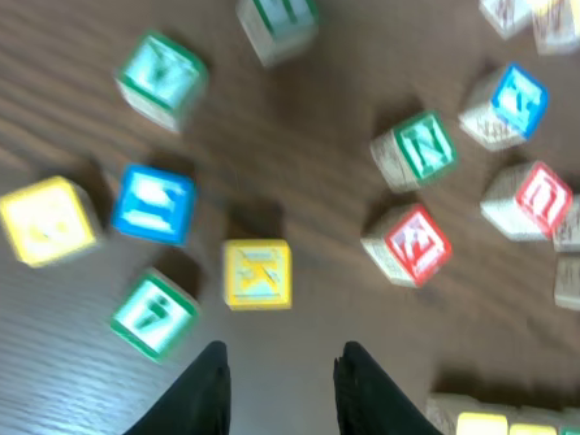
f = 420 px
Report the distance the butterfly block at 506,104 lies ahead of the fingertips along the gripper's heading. 0.169 meters
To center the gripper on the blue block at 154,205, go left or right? left
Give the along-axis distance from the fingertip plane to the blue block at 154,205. 0.104 meters
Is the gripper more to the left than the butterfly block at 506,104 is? yep
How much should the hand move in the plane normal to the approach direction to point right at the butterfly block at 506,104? right: 0.127 meters and up: 0.025 meters
